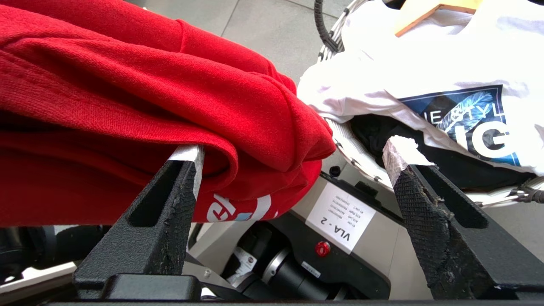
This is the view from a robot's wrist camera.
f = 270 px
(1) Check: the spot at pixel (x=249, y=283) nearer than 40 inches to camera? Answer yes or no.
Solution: Yes
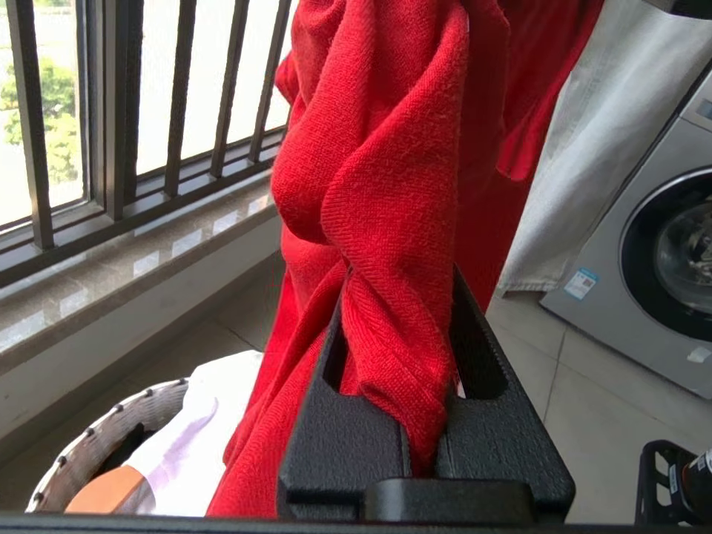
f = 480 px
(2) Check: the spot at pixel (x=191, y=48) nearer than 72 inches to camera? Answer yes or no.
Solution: Yes
